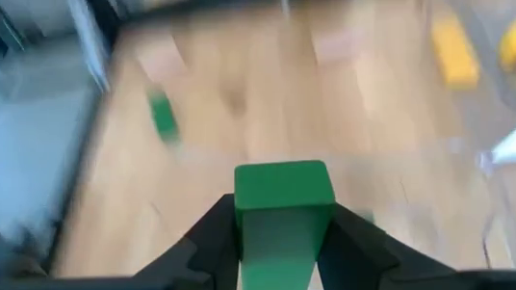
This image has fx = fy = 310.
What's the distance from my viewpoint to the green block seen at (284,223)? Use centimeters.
I'd say 8.1 cm.
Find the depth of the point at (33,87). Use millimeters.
The camera is 595 mm from the point at (33,87).
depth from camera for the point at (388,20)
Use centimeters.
Somewhere near 43.7 cm.
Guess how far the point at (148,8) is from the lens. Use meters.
About 0.574 m.
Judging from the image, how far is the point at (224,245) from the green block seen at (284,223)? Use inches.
Estimated: 0.8 in.
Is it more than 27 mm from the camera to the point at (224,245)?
yep
